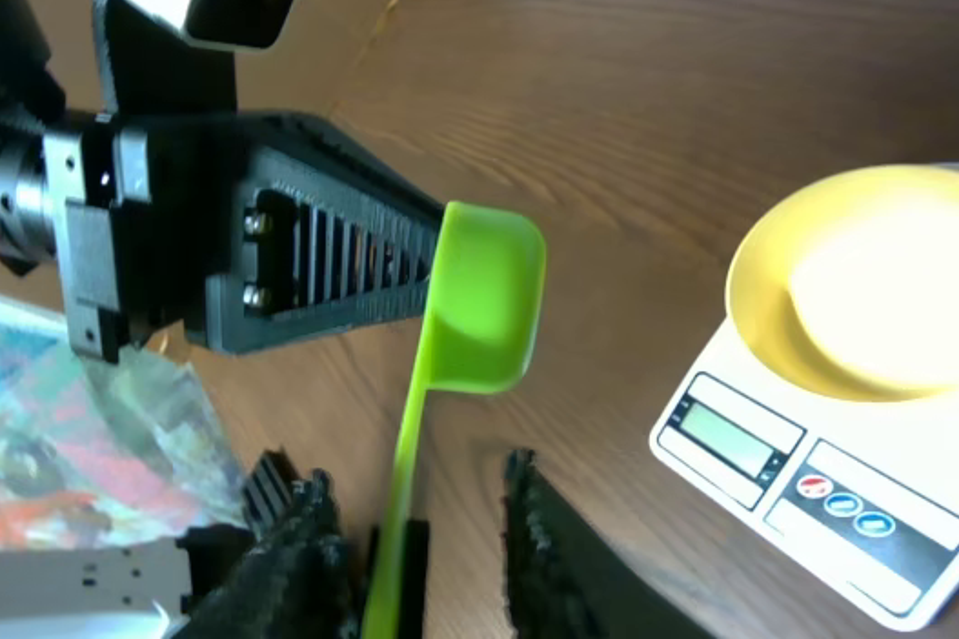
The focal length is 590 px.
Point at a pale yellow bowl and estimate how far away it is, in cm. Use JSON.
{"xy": [856, 292], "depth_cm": 30.7}
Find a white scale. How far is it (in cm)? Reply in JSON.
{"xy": [848, 477], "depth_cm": 29.9}
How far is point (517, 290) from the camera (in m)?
0.12
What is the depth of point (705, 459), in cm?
35.3
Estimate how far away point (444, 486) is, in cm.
50.3
